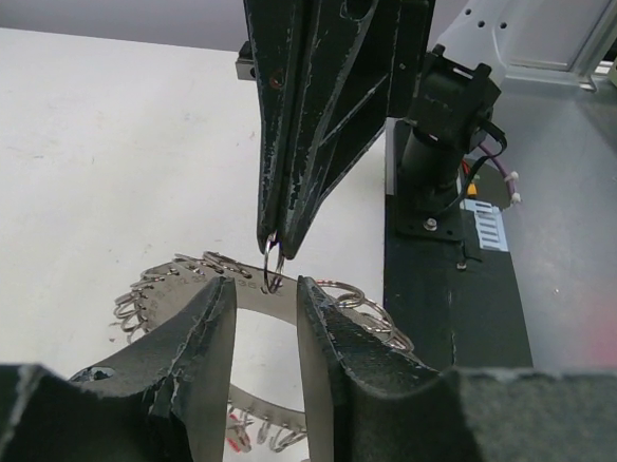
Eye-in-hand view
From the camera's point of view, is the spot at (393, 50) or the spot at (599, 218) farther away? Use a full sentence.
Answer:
In terms of distance to the camera, between the spot at (599, 218) and the spot at (393, 50) the larger belongs to the spot at (599, 218).
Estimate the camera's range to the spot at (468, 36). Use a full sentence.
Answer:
From where the picture was taken, the spot at (468, 36) is about 424 millimeters away.
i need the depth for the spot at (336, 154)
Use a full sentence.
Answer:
The estimated depth of the spot at (336, 154) from the camera is 188 millimeters.
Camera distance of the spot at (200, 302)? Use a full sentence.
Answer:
From the look of it, the spot at (200, 302) is 116 millimeters from the camera.
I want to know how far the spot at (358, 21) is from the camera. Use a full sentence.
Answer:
From the viewpoint of this photo, the spot at (358, 21) is 141 millimeters away.
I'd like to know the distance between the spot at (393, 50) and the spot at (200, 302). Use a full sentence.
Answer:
The actual distance between the spot at (393, 50) and the spot at (200, 302) is close to 121 millimeters.
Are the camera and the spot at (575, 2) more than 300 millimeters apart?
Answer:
yes
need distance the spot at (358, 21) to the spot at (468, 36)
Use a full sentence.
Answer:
Measured in 3D, the distance from the spot at (358, 21) to the spot at (468, 36) is 330 millimeters.
